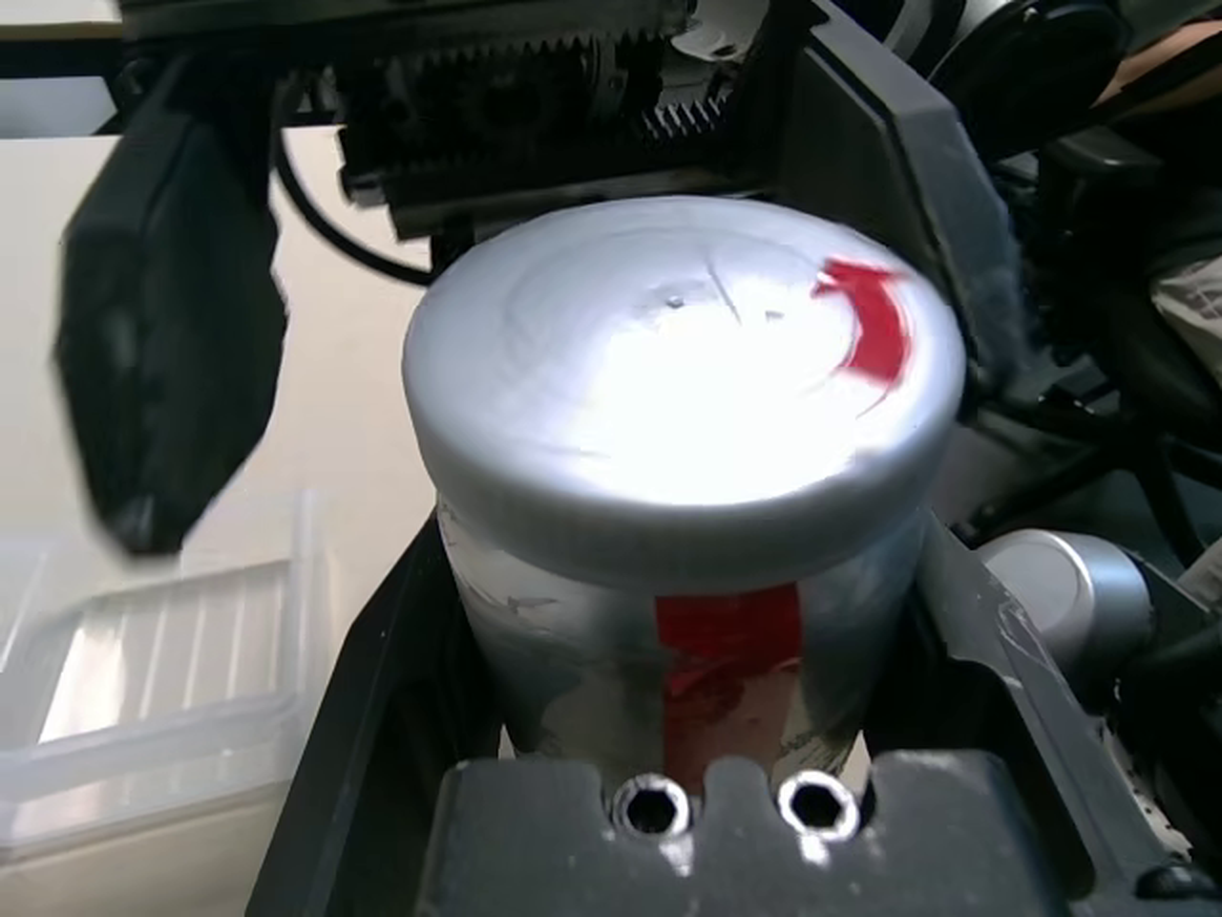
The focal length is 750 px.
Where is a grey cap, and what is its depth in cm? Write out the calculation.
Location: (673, 392)
Endpoints: (407, 395), (959, 395)
Apparent span = 959 - 407 = 552 px
Actual span ~ 5.7 cm
Depth = focal length * actual span / apparent span = 750 * 5.7 / 552 = 7.7 cm
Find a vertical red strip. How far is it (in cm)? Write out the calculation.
Location: (732, 679)
Endpoints: (664, 693), (796, 685)
Apparent span = sqrt((796 - 664)**2 + (693 - 685)**2) = 132 px
Actual span ~ 1.5 cm
Depth = focal length * actual span / apparent span = 750 * 1.5 / 132 = 8.5 cm
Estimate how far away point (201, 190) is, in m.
0.094
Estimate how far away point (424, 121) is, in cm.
12.8
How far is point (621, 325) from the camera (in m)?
0.083
